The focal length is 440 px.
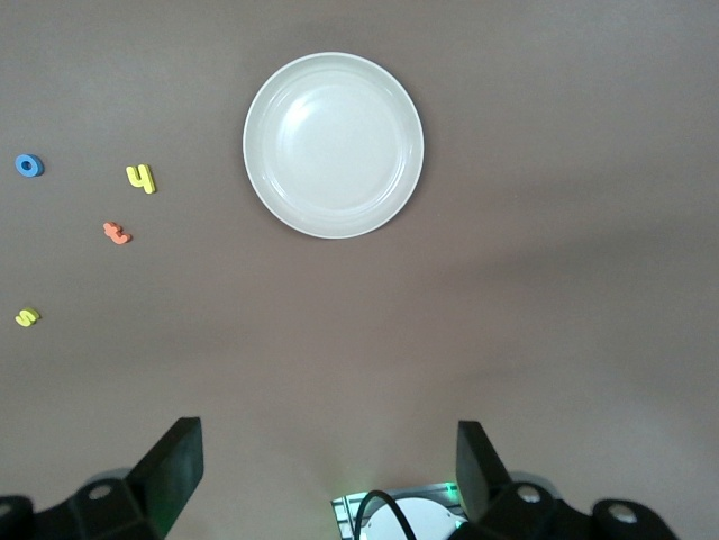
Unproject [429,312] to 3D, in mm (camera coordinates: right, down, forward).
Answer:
(88, 53, 567)

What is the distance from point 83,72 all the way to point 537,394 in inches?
27.20

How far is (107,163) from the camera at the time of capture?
50.6 centimetres

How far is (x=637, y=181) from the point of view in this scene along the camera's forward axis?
510 mm

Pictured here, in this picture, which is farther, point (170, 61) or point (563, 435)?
point (563, 435)

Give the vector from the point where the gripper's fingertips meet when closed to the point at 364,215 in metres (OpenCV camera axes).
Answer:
(0.013, -0.126, 0.352)

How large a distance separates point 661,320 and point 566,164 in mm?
254

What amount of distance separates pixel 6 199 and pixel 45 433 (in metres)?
0.35

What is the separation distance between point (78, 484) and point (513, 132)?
2.636 ft

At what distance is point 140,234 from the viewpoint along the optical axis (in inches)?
21.05

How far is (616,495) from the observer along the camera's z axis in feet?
2.20

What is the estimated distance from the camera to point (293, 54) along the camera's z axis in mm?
467

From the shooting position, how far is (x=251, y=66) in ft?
1.55

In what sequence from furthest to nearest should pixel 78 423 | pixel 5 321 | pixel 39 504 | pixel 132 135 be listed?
pixel 39 504, pixel 78 423, pixel 5 321, pixel 132 135

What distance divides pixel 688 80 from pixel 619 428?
46.4cm

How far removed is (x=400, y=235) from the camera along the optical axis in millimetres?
533

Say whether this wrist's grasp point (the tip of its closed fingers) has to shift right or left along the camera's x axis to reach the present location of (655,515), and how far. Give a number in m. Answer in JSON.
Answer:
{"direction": "right", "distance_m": 0.076}

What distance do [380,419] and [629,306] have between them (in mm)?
369

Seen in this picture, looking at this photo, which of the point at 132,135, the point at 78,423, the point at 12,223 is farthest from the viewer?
the point at 78,423

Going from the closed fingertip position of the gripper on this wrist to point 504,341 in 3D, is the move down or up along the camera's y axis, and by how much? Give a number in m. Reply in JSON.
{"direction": "down", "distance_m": 0.033}

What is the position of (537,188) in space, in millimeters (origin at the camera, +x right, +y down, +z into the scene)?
(207, -99, 513)

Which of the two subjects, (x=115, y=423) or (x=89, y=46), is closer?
(x=89, y=46)

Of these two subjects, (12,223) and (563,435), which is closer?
(12,223)

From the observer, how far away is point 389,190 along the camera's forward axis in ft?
1.66

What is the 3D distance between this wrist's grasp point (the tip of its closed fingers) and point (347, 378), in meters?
0.45

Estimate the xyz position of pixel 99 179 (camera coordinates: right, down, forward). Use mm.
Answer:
(-312, -110, 512)

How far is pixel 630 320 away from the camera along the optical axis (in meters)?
0.57
